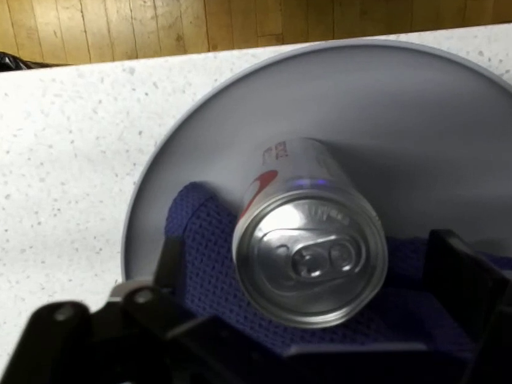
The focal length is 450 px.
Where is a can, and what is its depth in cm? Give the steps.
Position in the image: (308, 245)
Opposite edges: (240, 284), (359, 194)
Size in the image = √((359 - 240)² + (284 - 194)²) = 149 px
Physical size ≈ 5.4 cm
Distance from the camera = focal length × physical size / size in the image = 450 × 5.4 / 149 = 16.3 cm
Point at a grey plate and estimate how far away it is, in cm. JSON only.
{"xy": [450, 151], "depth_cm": 24.7}
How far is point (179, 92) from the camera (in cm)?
25.1
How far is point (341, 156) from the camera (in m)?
0.253
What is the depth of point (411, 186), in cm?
25.6
